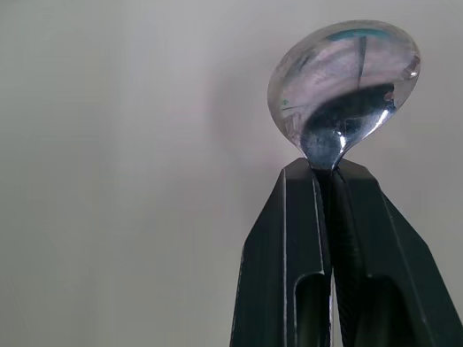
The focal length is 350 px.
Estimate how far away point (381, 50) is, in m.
0.095
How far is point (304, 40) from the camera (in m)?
0.104
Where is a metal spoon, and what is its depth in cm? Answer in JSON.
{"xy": [345, 91], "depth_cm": 9.1}
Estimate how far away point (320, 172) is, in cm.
8.8
